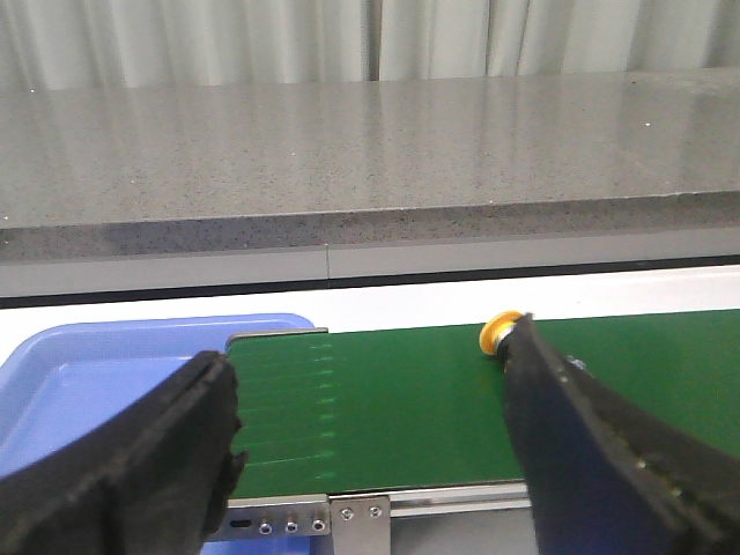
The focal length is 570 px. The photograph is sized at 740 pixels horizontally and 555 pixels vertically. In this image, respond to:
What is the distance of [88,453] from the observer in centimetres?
7.6

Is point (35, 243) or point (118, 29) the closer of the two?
point (35, 243)

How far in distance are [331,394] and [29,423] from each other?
26.6 centimetres

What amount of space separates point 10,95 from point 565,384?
1307 millimetres

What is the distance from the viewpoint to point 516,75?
1151 millimetres

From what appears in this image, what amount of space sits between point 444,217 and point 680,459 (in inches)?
21.14

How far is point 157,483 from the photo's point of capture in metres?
0.08

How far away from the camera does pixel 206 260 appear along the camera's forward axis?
24.33 inches

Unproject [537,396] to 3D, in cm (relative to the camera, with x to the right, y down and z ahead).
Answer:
(3.0, 2.6, 10.1)

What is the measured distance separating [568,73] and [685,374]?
2.966 feet

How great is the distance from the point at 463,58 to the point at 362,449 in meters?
0.95

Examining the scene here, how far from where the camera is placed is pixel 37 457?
17.13 inches

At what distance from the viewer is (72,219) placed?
591mm

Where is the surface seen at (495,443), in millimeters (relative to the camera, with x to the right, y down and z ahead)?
(76, 117, 347)

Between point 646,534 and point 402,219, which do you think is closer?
point 646,534

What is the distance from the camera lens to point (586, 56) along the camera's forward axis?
1177 mm

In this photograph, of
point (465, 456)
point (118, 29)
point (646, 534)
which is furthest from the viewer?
point (118, 29)

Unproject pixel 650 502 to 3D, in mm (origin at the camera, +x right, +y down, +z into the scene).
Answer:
(33, 29, 67)

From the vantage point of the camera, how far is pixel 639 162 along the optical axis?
2.238 ft

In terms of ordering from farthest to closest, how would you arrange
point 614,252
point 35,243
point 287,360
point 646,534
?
point 614,252, point 35,243, point 287,360, point 646,534

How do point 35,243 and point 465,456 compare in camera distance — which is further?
point 35,243

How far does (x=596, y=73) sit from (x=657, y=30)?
0.589 feet

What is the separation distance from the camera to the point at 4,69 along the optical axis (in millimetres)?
1124
